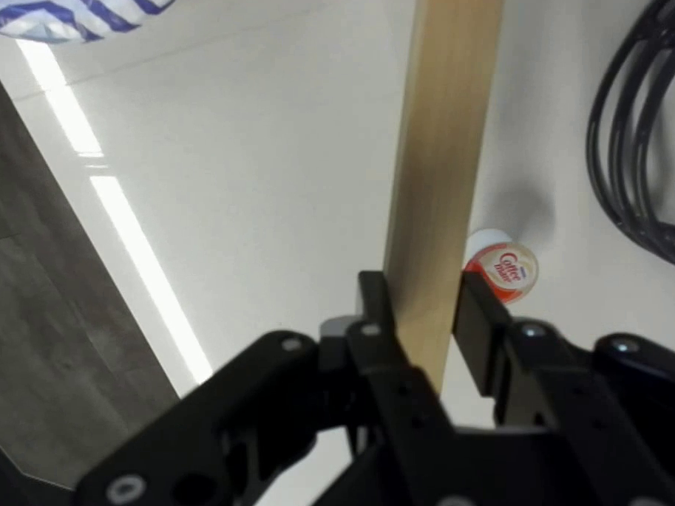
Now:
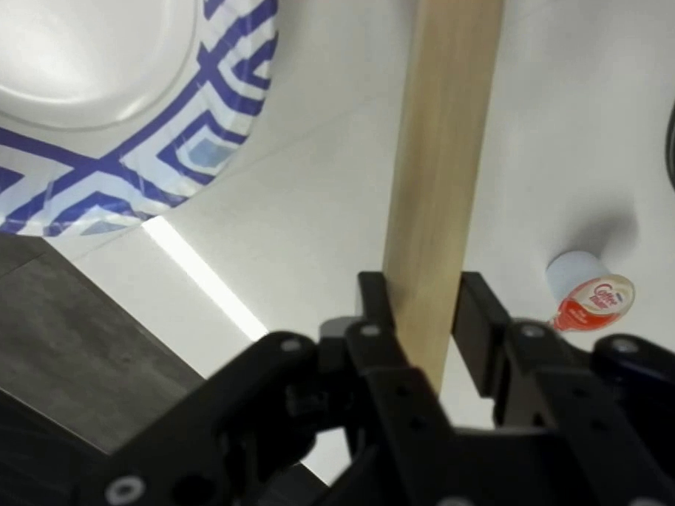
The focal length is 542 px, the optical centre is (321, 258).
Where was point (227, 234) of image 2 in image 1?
[167, 114]
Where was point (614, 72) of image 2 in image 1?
[545, 43]
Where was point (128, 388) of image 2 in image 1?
[60, 397]
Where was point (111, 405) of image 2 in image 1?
[37, 411]
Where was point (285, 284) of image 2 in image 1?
[211, 187]
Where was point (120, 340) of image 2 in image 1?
[66, 343]
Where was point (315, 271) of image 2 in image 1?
[243, 181]
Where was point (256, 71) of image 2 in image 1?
out of view
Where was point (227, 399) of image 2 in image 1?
on the gripper
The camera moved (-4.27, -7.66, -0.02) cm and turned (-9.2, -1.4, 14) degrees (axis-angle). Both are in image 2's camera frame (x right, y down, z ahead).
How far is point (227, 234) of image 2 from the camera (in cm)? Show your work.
In image 1: (167, 114)
Lens distortion: small
With the camera's turn undone = (167, 114) rotated by (9.2, 1.4, -14) degrees = (131, 61)
Disparity in y = 61 - 234 = -173 px
Pixels from centre = 61 - 258 = -197 px
Depth = (focal length * move down - pixels from centre * move ahead) / disparity = (542 * (-7.66) - (-197) * (-0.02)) / (-173) = (-4151.72 - 3.94) / (-173) = -4155.66 / (-173) = 24.0 cm
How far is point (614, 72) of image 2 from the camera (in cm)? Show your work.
In image 1: (545, 43)
Lens distortion: small
With the camera's turn undone = (545, 43) rotated by (9.2, 1.4, -14) degrees = (506, -124)
Disparity in y = -124 - 72 = -196 px
Pixels from centre = -124 - 258 = -382 px
Depth = (focal length * move down - pixels from centre * move ahead) / disparity = (542 * (-7.66) - (-382) * (-0.02)) / (-196) = (-4151.72 - 7.64) / (-196) = -4159.36 / (-196) = 21.2 cm
